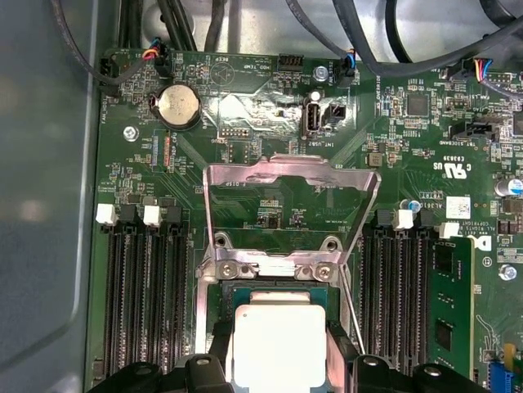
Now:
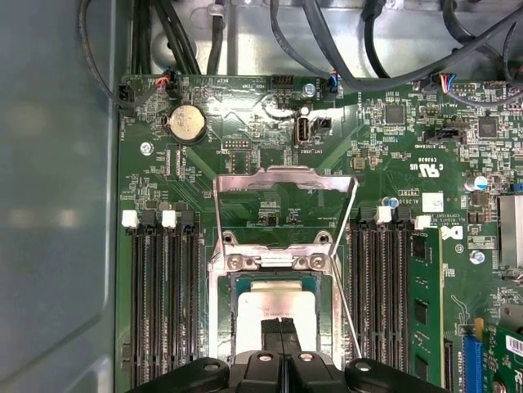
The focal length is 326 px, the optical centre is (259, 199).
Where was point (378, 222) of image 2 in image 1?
[397, 228]
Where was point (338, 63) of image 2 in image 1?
[359, 39]
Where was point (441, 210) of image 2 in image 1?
[468, 216]
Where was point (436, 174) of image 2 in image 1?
[463, 176]
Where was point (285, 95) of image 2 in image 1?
[293, 78]
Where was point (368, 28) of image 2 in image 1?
[391, 6]
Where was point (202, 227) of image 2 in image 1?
[191, 227]
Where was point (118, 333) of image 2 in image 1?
[89, 347]
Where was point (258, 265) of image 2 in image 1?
[255, 273]
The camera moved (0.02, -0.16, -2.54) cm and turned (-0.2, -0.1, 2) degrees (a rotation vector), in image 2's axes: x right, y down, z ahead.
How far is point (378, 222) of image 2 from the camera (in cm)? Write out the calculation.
Match in image 1: (397, 228)
Lens distortion: small
With the camera's turn undone = (397, 228) rotated by (0.2, 0.1, -2) degrees = (399, 222)
Shift in x = 399 - 378 = 21 px
Pixels from centre = 399 - 259 = 140 px
Depth = (focal length * move right - pixels from centre * move ahead) / shift = (326 * 0.02 - 140 * (-2.54)) / 21 = (6.52 - (-355.6)) / 21 = 362.12 / 21 = 17.2 cm
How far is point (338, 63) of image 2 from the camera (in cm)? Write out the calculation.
Match in image 1: (359, 39)
Lens distortion: small
With the camera's turn undone = (359, 39) rotated by (0.2, 0.1, -2) degrees = (354, 34)
Shift in y = 34 - 63 = -29 px
Pixels from centre = 34 - 199 = -165 px
Depth = (focal length * move down - pixels from centre * move ahead) / shift = (326 * (-0.16) - (-165) * (-2.54)) / (-29) = (-52.16 - 419.1) / (-29) = -471.26 / (-29) = 16.3 cm
